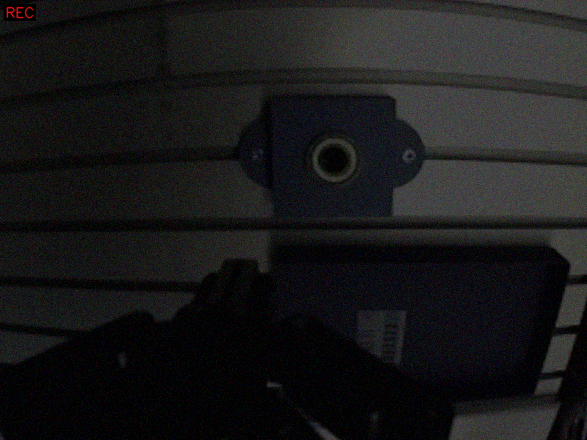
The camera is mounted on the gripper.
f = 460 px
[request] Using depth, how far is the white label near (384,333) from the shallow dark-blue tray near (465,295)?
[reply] My estimate is 0.068 metres.
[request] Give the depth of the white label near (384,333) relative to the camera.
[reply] About 0.335 metres.
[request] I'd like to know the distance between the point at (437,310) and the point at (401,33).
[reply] Looks like 0.200 metres.
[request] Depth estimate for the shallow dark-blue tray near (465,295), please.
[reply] Somewhere near 0.322 metres.
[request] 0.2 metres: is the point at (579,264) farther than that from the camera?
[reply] Yes.
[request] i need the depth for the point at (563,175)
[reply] 0.292 metres.
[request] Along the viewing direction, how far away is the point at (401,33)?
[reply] The camera is 0.269 metres from the point at (401,33).
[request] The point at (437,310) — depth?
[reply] Maybe 0.327 metres.
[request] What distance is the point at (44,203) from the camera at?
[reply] It's roughly 0.320 metres from the lens.
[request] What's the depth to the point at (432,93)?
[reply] Approximately 0.281 metres.
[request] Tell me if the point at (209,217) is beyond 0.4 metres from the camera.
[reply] No.
